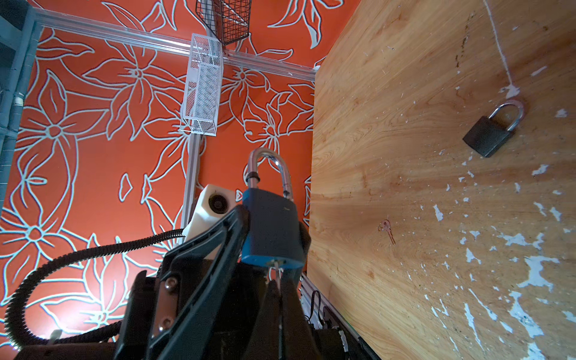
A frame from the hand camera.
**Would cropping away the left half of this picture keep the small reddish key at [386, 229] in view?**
yes

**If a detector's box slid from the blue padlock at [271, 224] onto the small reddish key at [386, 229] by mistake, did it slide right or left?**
right

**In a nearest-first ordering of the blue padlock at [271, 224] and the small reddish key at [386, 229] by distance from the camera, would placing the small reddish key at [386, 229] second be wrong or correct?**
correct

